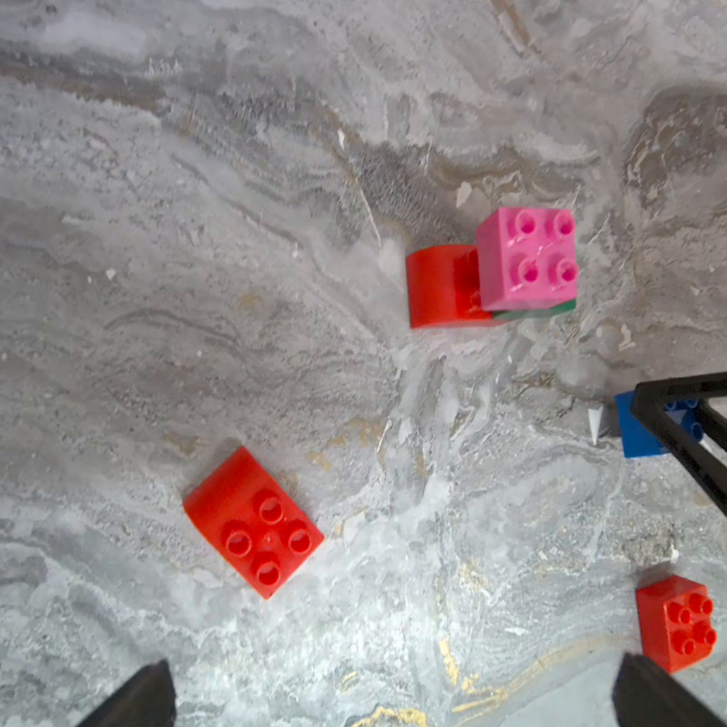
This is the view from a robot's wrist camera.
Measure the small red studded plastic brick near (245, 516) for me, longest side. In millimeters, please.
47 mm.
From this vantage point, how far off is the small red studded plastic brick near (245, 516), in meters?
0.172 m.
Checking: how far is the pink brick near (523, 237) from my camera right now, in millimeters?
165 mm.
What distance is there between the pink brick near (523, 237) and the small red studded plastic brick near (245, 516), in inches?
5.5 in.
